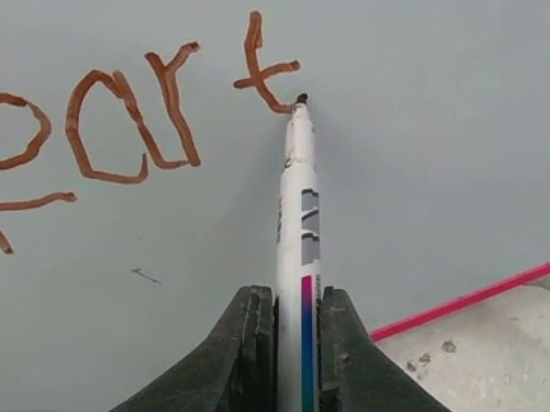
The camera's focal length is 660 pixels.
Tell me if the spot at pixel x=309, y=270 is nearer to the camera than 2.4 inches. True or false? false
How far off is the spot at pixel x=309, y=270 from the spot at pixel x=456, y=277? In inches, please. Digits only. 4.7
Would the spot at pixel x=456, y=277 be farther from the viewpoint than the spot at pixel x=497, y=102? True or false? true
